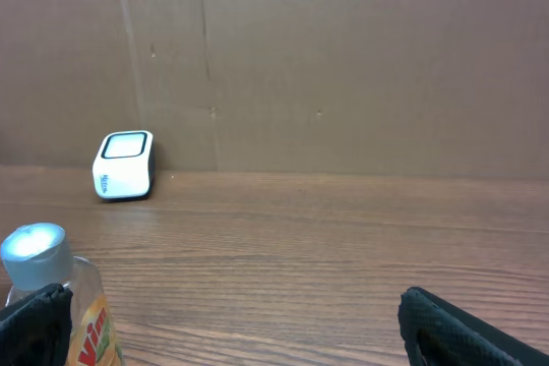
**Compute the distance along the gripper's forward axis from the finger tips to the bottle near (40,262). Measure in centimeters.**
Still 6.4 centimeters.

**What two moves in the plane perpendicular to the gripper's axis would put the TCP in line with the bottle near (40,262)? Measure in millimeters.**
Go 105 millimeters left and 37 millimeters down.

